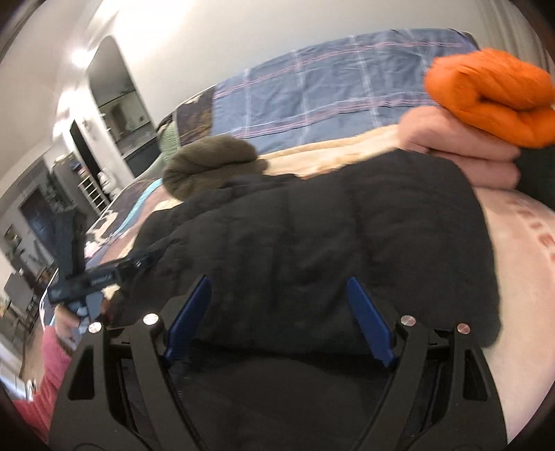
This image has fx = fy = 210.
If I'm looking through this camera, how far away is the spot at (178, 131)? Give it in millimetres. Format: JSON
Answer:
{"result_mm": 1256}
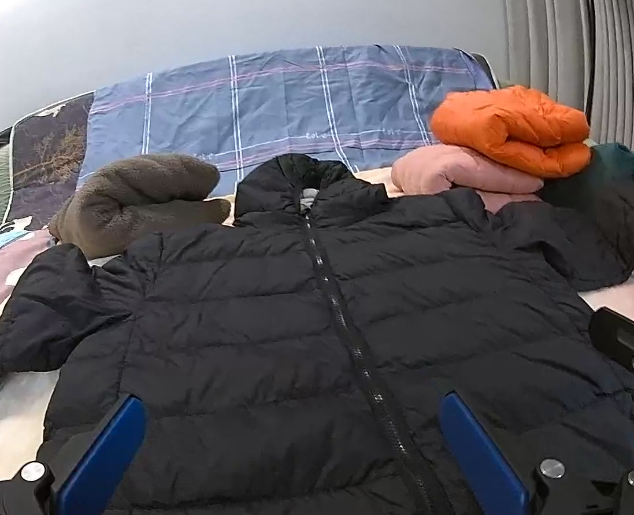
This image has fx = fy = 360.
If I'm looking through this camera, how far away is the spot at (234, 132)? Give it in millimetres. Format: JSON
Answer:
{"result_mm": 1047}
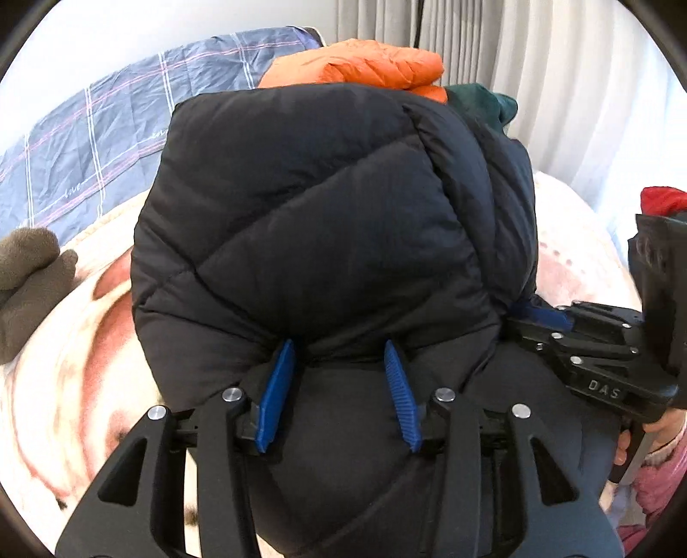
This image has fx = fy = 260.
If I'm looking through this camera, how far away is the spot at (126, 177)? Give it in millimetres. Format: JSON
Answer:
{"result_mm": 541}
